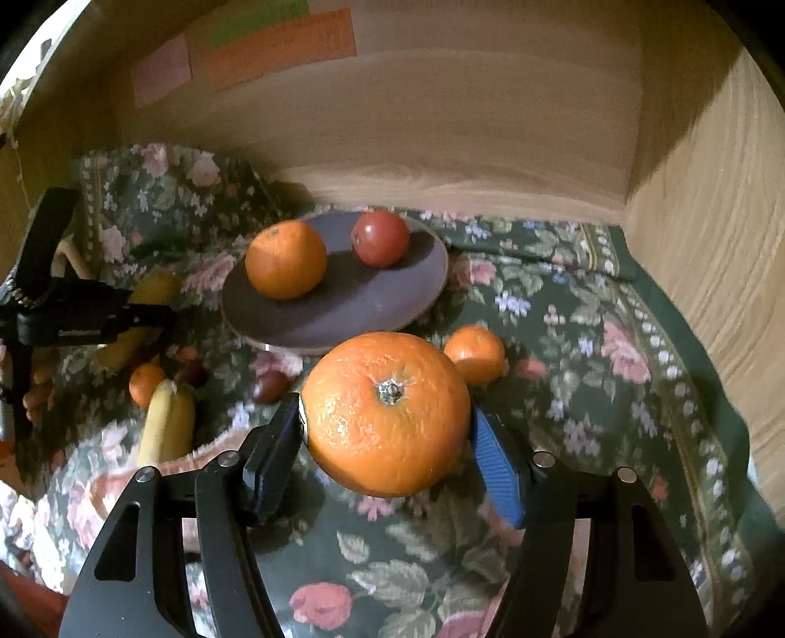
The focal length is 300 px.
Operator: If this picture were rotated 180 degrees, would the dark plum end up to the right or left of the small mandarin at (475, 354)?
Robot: right
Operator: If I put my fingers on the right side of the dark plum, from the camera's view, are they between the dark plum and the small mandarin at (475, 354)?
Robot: yes
